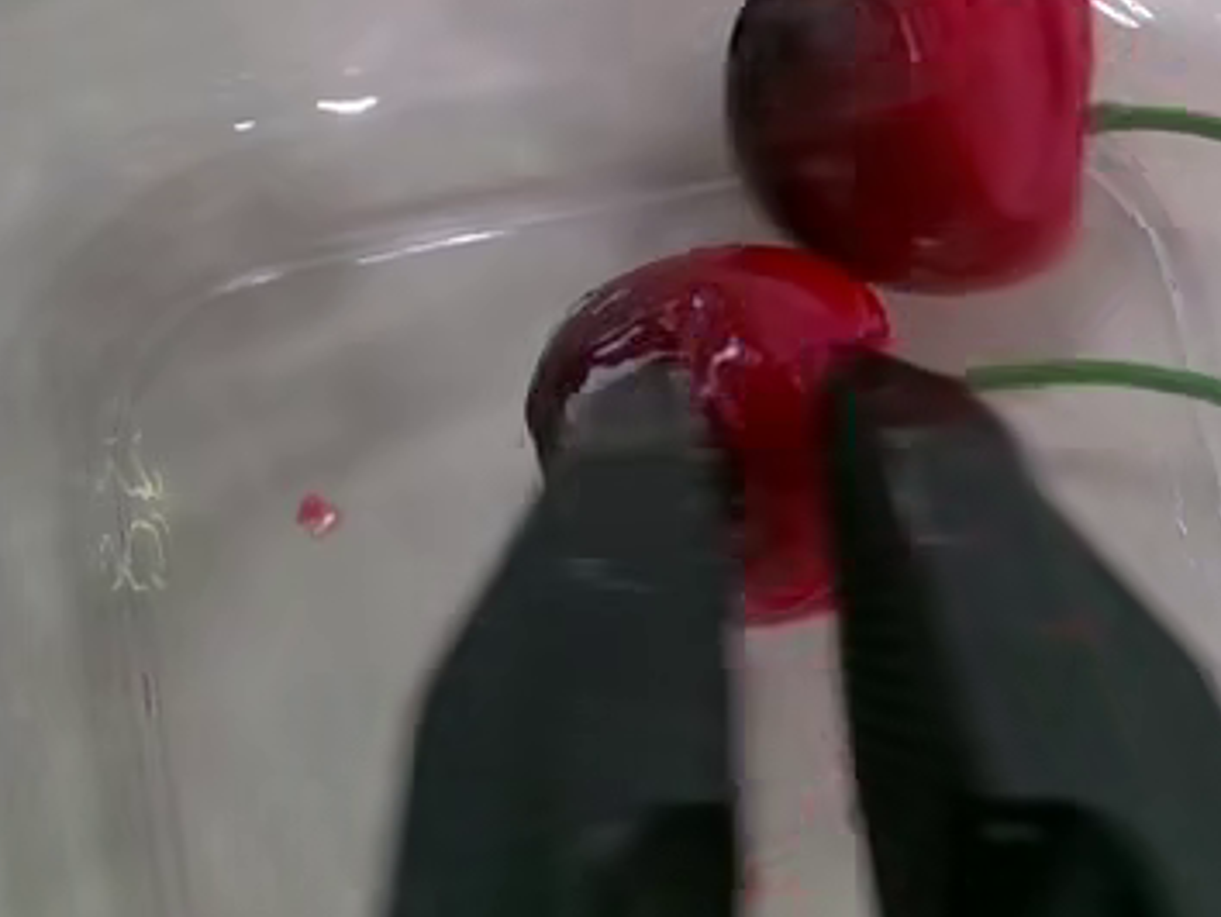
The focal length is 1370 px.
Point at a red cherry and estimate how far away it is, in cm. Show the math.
Location: (915, 49)
Endpoints: (729, 96), (1088, 96)
Size in the image = 1088 - 729 = 359 px
Physical size ≈ 2.8 cm
Depth = focal length * physical size / size in the image = 1370 * 2.8 / 359 = 10.7 cm
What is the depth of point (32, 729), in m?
0.116
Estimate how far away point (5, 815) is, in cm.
11.5
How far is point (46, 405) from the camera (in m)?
0.119
